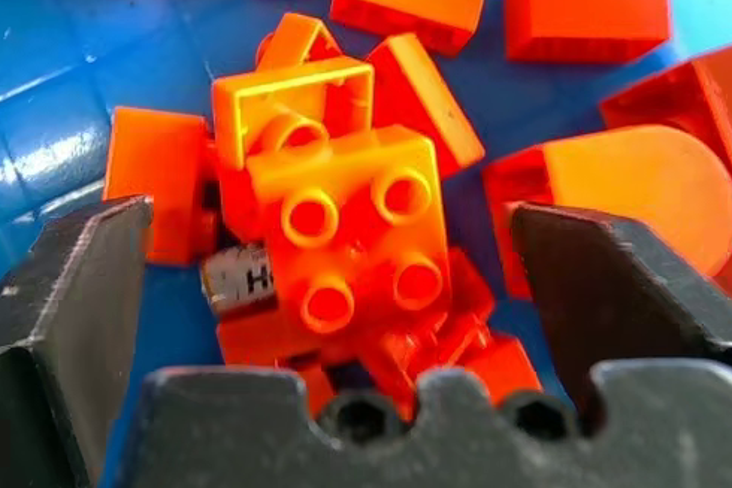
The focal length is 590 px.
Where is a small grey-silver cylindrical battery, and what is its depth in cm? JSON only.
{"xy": [241, 279], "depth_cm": 11.7}
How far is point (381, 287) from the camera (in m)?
0.103
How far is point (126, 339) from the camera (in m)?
0.087
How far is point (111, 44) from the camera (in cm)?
14.0
